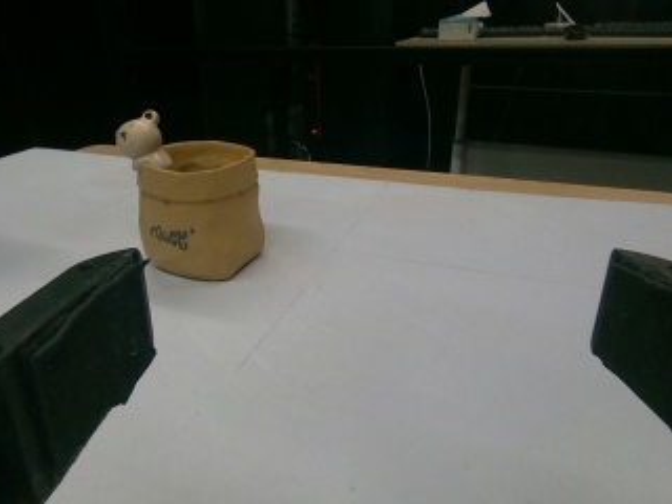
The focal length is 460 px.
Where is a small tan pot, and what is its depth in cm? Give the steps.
Pixel: (202, 232)
Edges: (139, 210), (259, 210)
Apparent size = 259 - 139 = 120 px
Actual size: about 7.8 cm
Depth = focal length * actual size / apparent size = 460 * 7.8 / 120 = 29.9 cm
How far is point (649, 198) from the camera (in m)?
0.46
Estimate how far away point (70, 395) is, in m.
0.07
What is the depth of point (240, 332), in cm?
25.7
